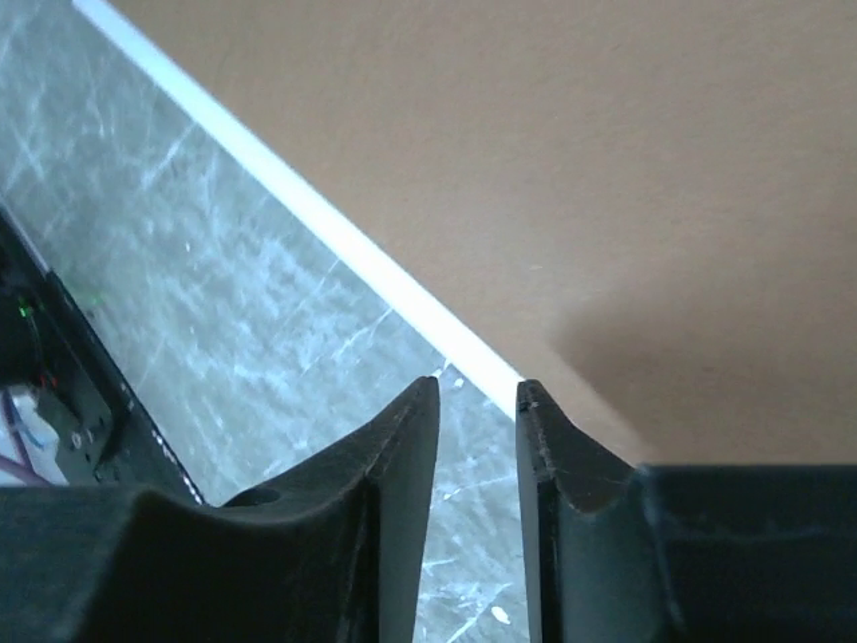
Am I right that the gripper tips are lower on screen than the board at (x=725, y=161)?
yes
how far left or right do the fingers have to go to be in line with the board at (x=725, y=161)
right 6.4 cm
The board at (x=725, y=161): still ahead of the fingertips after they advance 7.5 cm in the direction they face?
no
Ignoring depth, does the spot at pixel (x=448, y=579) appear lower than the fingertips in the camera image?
yes
